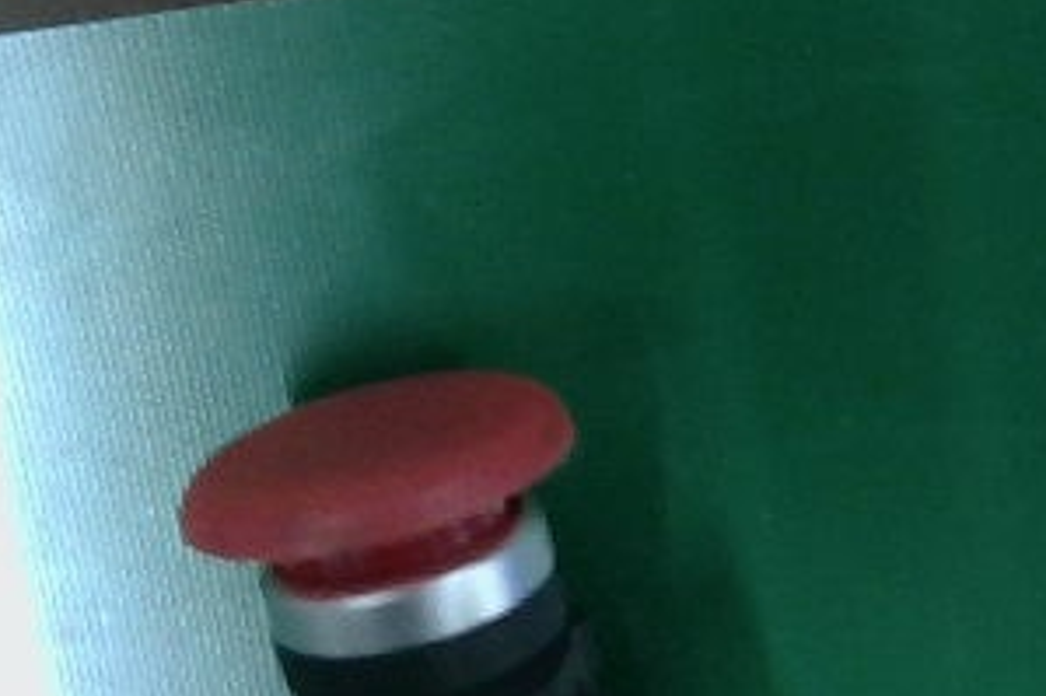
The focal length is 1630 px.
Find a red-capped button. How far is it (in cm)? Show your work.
Location: (386, 480)
Edge pixels: (182, 522), (573, 443)
Size in pixels = √((573 − 182)² + (522 − 443)²) = 399 px
True size ≈ 3.8 cm
Distance from the camera = focal length × true size ÷ size in pixels = 1630 × 3.8 ÷ 399 = 15.5 cm
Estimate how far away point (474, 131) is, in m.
0.168
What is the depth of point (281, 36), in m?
0.166
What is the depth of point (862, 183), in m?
0.167
